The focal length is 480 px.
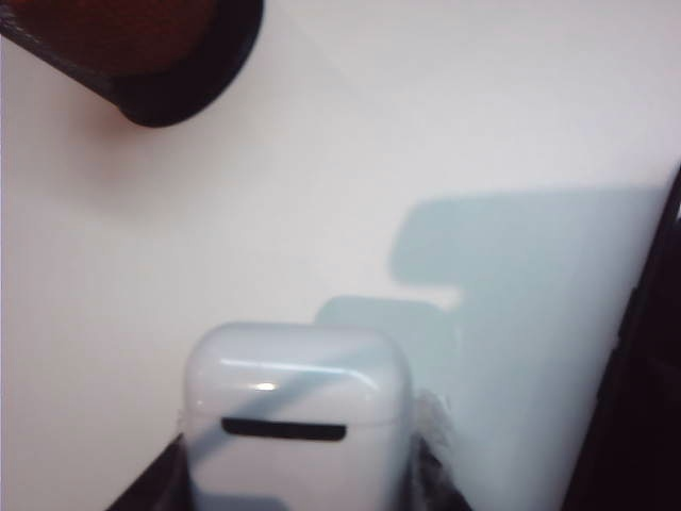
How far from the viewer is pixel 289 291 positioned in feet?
0.525

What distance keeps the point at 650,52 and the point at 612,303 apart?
0.069 m

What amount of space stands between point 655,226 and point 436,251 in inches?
2.13

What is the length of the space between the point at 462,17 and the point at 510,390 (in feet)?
0.387

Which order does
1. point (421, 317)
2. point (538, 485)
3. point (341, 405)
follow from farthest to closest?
point (421, 317), point (538, 485), point (341, 405)

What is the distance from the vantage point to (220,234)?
18.1cm

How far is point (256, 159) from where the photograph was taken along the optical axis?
0.602 feet

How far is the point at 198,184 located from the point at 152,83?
0.043 meters

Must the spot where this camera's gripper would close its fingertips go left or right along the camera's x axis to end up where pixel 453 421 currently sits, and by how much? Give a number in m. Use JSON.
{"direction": "right", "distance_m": 0.036}

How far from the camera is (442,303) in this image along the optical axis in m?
0.135

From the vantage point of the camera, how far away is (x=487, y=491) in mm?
116

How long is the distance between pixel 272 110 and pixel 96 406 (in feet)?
0.432

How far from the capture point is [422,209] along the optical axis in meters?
0.146

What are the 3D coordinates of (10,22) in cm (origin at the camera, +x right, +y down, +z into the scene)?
(-11.2, -7.7, 16.0)

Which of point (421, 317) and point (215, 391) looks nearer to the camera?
point (215, 391)

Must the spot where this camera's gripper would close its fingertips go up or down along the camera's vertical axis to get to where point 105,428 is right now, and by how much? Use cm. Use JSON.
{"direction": "down", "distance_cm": 2.7}

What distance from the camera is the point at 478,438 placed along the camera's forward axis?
0.395 feet

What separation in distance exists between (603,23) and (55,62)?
0.185m

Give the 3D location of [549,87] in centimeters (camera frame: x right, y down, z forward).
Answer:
(5.8, -4.8, 13.9)

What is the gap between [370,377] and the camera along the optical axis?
3.29 inches

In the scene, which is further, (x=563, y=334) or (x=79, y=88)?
(x=79, y=88)

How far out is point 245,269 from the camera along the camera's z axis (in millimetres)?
171

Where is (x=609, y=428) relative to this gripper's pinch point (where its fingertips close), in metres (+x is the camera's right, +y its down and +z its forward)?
(0.063, -0.001, 0.004)

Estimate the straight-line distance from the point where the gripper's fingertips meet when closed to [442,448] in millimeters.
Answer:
45

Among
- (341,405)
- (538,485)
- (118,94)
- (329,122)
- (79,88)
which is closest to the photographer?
(341,405)

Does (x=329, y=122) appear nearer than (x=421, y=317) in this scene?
No

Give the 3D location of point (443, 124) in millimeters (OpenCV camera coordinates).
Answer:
(30, -41, 152)
